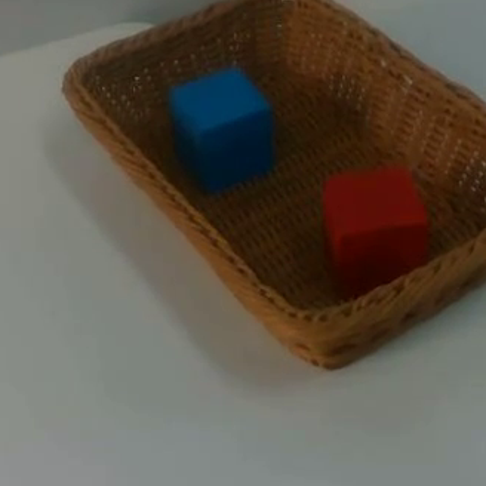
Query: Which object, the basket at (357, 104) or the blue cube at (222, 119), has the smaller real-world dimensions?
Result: The blue cube.
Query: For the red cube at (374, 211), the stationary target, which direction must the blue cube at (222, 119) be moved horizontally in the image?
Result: Right.
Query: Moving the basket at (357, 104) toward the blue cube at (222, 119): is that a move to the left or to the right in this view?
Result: Left.
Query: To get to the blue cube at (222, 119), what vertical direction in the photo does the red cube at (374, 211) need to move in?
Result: Up.
